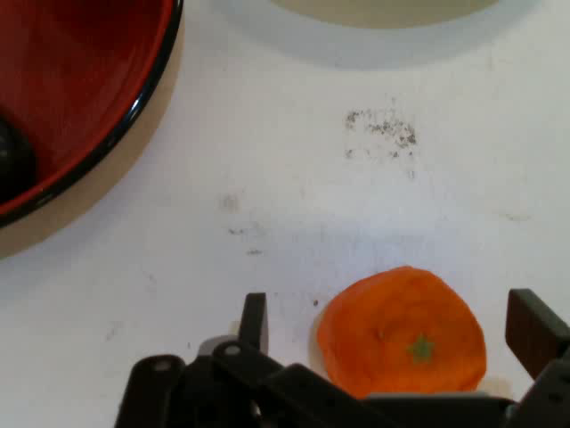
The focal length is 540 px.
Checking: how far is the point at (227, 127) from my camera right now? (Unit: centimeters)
~25.7cm
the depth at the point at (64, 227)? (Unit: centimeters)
~24.9cm
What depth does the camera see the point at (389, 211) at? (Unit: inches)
~9.7in
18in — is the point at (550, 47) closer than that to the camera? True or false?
True
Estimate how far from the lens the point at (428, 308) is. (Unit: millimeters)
~197mm
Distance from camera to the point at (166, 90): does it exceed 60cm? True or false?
False
